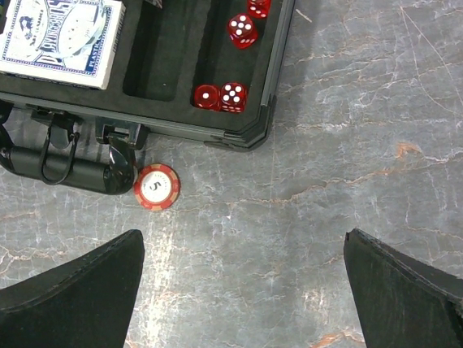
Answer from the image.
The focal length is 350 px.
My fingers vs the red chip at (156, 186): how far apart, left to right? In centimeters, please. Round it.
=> I'd say 8 cm to the left.
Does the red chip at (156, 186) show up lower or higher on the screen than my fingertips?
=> In the shot, the red chip at (156, 186) appears higher than the fingertips.
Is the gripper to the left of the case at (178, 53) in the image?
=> No
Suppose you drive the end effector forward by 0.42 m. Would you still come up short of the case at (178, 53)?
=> No
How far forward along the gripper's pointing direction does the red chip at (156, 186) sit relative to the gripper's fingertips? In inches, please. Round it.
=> Roughly 4 in ahead of the tips.
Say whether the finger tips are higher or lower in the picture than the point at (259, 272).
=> In the picture, the finger tips appear higher than the point at (259, 272).
